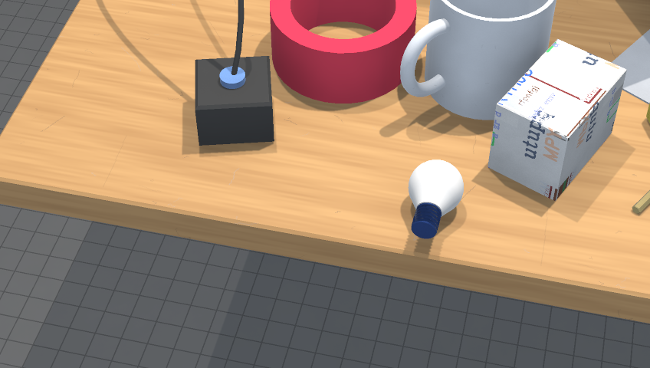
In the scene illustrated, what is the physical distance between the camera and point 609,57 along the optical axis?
0.900m

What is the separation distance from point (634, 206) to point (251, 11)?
333mm

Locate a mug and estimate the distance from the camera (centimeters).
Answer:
(477,51), 81.1 centimeters

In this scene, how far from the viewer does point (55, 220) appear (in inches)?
74.37

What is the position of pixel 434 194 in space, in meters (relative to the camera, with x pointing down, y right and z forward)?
(0.007, 0.070, 0.769)

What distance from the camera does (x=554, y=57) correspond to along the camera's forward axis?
809mm

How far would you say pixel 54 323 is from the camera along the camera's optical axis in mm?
1755

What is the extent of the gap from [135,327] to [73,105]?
925 millimetres

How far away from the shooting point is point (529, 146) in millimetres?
785

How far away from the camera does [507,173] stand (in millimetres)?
816

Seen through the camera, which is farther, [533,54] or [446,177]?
[533,54]

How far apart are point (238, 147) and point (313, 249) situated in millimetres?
96

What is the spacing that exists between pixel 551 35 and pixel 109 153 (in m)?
0.343

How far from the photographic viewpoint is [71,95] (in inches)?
34.45

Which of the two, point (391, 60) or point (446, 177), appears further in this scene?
point (391, 60)

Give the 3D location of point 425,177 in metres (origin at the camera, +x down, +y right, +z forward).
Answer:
(-0.004, 0.064, 0.774)

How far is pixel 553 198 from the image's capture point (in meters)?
0.802

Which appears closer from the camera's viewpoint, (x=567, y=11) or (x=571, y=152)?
(x=571, y=152)
